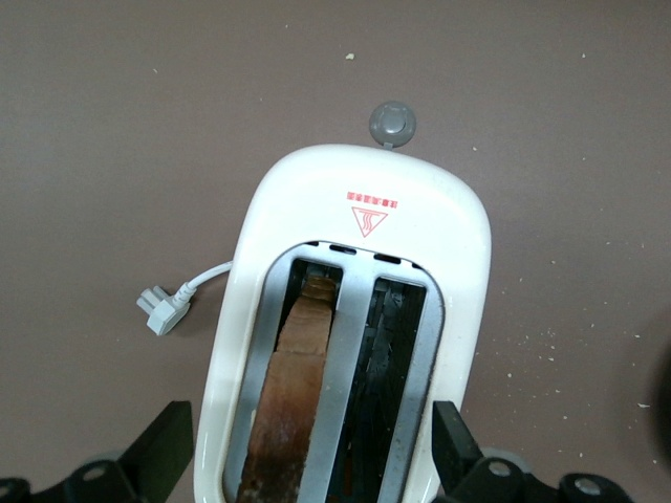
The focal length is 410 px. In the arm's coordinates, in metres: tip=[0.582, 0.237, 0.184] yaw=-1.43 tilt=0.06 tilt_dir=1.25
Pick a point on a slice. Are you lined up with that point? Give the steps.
Slice: pixel (299, 389)
Where the gripper would land: (313, 409)
Gap right in the picture: about 0.000 m
Gap up in the picture: about 0.020 m
Picture right, in the arm's axes = (cos(yaw), sin(yaw)) = (cos(-1.43), sin(-1.43)) = (0.140, -0.990)
Picture up, in the arm's axes = (-sin(yaw), cos(yaw)) = (0.990, 0.140)
Move = gap right * picture right + gap up * picture up = 0.000 * (0.140, -0.990) + 0.020 * (0.990, 0.140) = (0.020, 0.003) m
New position = tip + move = (0.582, 0.237) + (0.020, 0.003) = (0.602, 0.240) m
Length of the move = sqrt(0.020^2 + 0.003^2) = 0.02022 m
Lined up (within 0.02 m)? 0.02022 >= 0.02, so no
